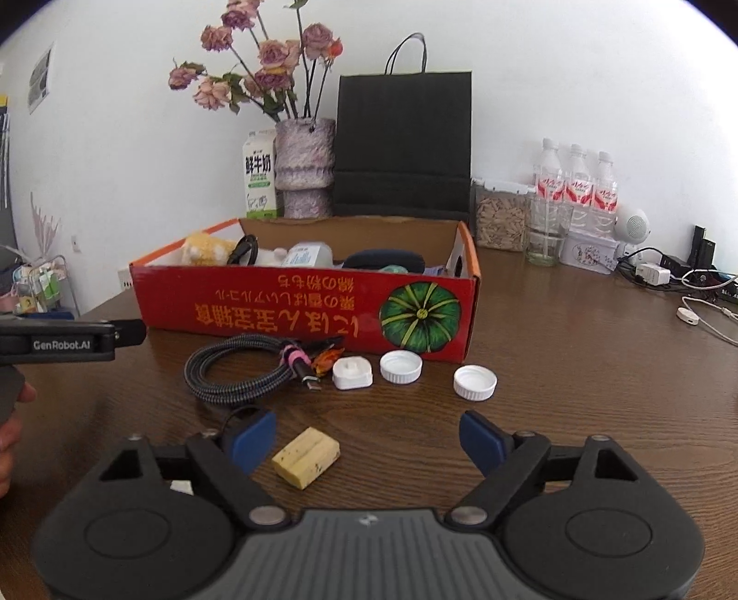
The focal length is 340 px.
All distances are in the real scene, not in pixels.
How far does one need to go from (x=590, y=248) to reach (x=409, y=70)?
498 mm

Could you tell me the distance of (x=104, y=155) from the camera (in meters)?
0.861

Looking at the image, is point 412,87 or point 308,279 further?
point 412,87

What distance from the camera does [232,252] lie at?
36.0 centimetres

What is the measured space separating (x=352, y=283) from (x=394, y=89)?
0.494 meters

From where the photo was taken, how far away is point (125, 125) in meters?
0.784

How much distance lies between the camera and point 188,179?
0.825 meters

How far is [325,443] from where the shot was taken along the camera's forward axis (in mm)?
178

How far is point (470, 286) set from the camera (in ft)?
0.759

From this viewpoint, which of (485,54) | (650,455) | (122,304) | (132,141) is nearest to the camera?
(650,455)

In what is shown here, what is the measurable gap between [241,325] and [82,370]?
0.178 metres

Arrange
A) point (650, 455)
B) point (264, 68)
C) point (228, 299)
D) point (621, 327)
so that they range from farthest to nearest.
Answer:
point (264, 68) → point (621, 327) → point (228, 299) → point (650, 455)

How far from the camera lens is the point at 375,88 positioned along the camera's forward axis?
1.710ft

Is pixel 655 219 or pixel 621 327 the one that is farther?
pixel 655 219

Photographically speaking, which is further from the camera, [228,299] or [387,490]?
[228,299]

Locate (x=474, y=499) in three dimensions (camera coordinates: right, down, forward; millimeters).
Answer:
(21, 33, 61)

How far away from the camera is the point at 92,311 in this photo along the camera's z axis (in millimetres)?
367

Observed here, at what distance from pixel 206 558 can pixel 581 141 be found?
0.793 metres

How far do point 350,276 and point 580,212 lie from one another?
56.3 centimetres

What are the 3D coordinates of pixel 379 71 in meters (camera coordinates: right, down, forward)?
(0.019, -0.556, 0.573)

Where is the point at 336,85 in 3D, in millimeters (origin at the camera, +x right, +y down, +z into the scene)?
(-76, -547, 609)

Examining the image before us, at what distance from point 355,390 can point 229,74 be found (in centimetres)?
69.0

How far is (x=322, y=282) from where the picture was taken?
0.820 feet
